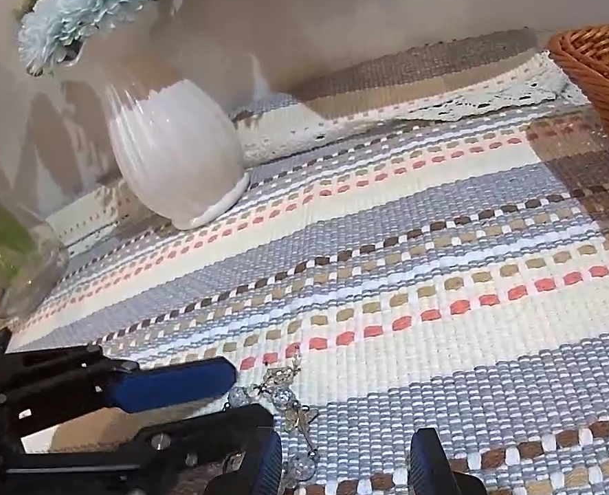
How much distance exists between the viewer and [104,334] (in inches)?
11.10

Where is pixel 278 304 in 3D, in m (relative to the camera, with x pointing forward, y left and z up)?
(0.219, 0.013, -0.030)

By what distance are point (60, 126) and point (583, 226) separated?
49.8cm

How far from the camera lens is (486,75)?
30.5 centimetres

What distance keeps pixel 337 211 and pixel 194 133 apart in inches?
4.66

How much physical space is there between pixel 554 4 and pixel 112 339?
1.500 ft

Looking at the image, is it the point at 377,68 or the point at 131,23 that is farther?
the point at 377,68

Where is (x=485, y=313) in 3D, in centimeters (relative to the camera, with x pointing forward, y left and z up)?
(15.9, -7.3, -2.5)

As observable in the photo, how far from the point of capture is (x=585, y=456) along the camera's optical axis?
0.10 metres

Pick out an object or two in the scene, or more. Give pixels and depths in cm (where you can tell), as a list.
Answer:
- white ribbed vase (172, 148): 28.3 cm
- bracelet (289, 408)

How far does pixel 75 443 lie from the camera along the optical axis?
0.691ft

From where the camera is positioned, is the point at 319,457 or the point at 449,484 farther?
the point at 319,457

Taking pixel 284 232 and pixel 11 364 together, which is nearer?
pixel 11 364

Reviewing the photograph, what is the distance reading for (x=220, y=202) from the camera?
323 mm

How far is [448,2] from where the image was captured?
316 millimetres

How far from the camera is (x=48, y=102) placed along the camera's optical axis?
0.40 m

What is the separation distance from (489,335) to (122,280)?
28.8 centimetres

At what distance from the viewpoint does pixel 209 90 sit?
1.295ft
